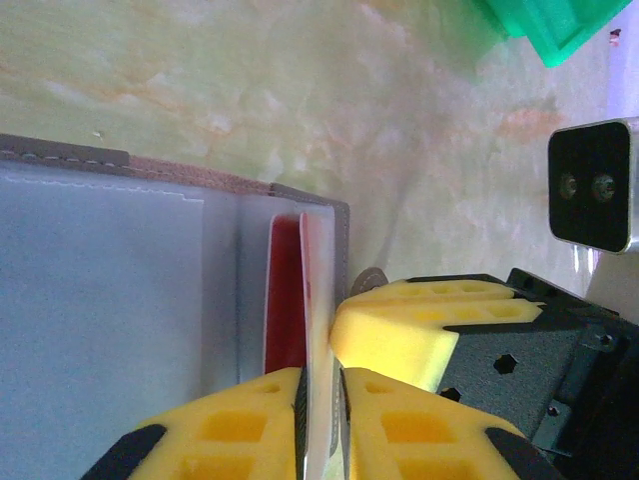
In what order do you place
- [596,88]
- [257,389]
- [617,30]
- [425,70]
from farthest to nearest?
1. [617,30]
2. [596,88]
3. [425,70]
4. [257,389]

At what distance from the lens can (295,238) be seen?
0.113 metres

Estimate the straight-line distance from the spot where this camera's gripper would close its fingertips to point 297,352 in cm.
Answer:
3.0

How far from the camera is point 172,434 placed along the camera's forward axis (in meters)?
0.060

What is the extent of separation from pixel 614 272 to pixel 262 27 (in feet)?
0.502

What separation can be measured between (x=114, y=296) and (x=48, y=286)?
0.014 meters

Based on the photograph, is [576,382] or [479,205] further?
[479,205]

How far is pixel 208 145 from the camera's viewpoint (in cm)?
11.9

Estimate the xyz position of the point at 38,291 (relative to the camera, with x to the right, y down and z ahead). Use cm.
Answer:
(-6.0, 1.1, 8.4)

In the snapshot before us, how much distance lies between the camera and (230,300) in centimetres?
11.9

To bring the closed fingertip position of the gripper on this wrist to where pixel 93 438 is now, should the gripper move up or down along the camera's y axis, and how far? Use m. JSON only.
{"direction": "down", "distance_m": 0.017}

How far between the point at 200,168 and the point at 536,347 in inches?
4.27

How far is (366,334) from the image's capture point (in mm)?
121

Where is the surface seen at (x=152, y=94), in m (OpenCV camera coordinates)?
(-0.046, -0.040, 0.107)

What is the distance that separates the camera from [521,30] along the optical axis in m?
0.268

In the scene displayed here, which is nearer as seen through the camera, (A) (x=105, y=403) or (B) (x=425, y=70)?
(A) (x=105, y=403)

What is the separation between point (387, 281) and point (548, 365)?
90 mm

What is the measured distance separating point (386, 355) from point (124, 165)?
0.090m

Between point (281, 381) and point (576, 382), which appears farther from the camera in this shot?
point (576, 382)

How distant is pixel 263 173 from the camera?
0.441ft

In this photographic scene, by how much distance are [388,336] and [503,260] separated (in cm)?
22.2

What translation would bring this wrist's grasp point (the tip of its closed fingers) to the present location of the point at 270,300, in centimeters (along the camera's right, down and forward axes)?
(-1.6, -1.2, 2.2)

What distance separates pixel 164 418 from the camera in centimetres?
6.5

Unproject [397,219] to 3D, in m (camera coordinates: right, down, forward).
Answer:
(0.039, -0.010, 0.194)

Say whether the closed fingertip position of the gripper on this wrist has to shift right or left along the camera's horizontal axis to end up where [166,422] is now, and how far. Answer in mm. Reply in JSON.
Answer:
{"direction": "left", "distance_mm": 26}

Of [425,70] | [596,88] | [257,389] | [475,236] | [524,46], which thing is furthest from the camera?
[596,88]

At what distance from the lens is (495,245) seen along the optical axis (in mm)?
288
